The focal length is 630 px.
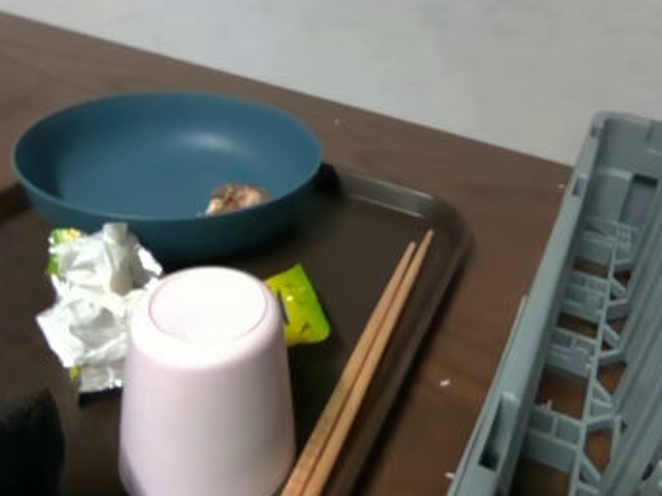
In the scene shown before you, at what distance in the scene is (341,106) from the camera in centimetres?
65.3

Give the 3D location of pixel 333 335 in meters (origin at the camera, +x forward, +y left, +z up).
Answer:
(0.353, -0.003, -0.048)

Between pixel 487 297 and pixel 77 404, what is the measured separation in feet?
0.786

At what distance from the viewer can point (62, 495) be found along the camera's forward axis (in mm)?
269

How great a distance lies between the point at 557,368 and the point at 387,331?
0.099 m

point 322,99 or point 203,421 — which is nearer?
point 203,421

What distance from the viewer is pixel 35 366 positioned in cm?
32.5

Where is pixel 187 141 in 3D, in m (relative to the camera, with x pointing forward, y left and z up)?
(0.505, 0.112, 0.085)

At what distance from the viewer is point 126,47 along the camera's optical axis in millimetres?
754

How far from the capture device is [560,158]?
576 millimetres

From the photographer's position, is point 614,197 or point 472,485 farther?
point 614,197

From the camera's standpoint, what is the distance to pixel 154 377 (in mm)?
231

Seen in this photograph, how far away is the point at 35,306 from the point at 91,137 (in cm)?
16.2

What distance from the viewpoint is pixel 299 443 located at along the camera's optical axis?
293mm

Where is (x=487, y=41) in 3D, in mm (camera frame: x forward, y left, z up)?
(558, -146, 191)

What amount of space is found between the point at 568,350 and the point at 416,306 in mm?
91

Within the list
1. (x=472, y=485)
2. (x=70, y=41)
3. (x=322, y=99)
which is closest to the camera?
(x=472, y=485)

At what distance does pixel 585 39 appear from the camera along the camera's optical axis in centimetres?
51.7

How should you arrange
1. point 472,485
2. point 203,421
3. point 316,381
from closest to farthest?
point 472,485
point 203,421
point 316,381

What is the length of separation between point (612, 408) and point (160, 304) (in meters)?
0.234

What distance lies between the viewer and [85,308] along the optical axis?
30.3cm

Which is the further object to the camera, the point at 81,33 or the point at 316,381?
the point at 81,33

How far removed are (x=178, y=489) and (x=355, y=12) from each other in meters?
0.490
